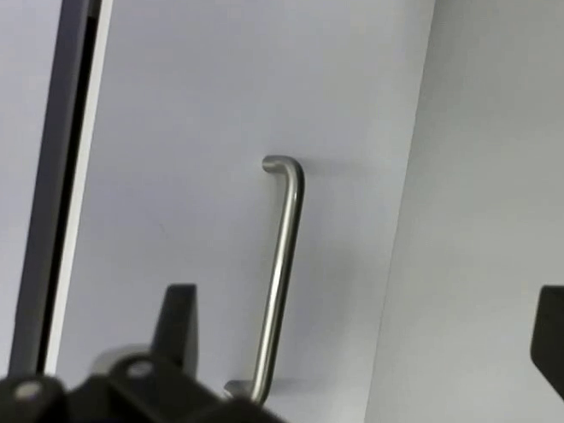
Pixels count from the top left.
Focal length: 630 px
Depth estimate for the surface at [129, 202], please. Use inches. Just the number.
9.8
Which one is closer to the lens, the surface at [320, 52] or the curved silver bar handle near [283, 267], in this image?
curved silver bar handle near [283, 267]
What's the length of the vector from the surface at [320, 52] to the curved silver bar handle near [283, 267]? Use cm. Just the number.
10.4
